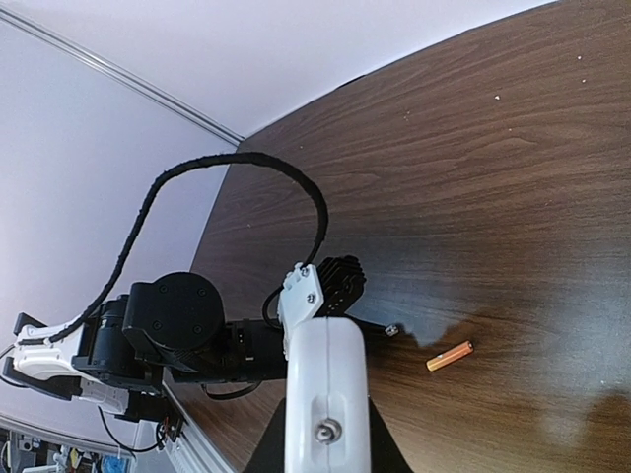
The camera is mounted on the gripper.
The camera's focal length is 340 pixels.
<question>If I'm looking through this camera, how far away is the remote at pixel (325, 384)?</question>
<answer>Around 0.060 metres</answer>
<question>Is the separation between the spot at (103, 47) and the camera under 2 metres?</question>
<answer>Yes</answer>
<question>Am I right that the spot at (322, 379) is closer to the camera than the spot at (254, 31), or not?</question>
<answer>Yes</answer>
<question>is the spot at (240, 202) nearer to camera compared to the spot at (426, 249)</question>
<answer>No</answer>
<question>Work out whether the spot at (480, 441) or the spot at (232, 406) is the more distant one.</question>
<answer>The spot at (232, 406)</answer>
